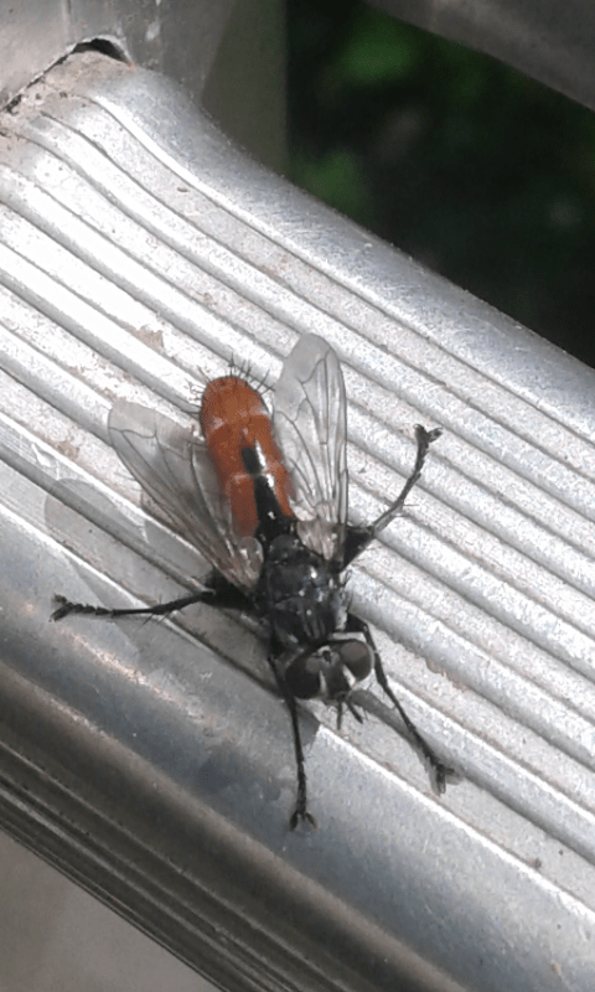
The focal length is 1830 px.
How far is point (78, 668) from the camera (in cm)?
5.6
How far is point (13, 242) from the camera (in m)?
0.06
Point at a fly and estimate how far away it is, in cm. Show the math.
Position in the image: (272, 528)
Edge pixels: (216, 380), (435, 789)
Apparent size = sqrt((435 - 216)^2 + (789 - 380)^2) = 464 px
Real size: about 1.5 cm
Distance = focal length * real size / apparent size = 1830 * 1.5 / 464 = 5.9 cm
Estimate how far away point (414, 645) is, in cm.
5.8
